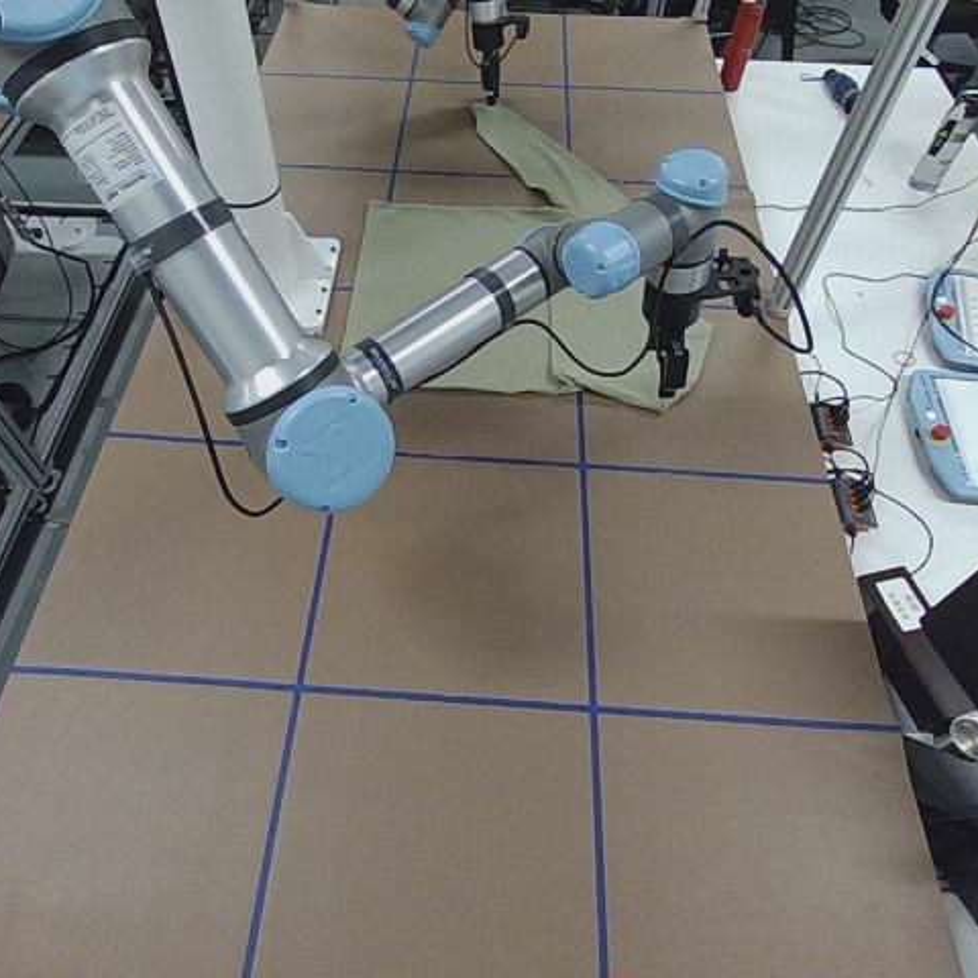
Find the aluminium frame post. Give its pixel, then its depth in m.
(909, 35), 1.014 m
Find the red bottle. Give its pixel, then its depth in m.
(742, 43), 2.009 m
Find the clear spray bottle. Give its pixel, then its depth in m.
(942, 145), 1.773 m
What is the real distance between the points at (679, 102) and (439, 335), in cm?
144.4
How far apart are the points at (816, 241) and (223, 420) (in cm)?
106.4
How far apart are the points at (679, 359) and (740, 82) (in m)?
1.618
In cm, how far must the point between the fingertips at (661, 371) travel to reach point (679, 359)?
11.6
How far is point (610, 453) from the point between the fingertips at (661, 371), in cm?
22.5
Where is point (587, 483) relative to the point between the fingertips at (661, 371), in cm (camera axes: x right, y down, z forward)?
-7.3, 16.0, 15.9
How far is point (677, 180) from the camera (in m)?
0.791
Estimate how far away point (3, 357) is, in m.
2.373
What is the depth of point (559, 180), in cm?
170.0
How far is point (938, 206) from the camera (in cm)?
181.8
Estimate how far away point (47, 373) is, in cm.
232.7
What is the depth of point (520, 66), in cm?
198.8
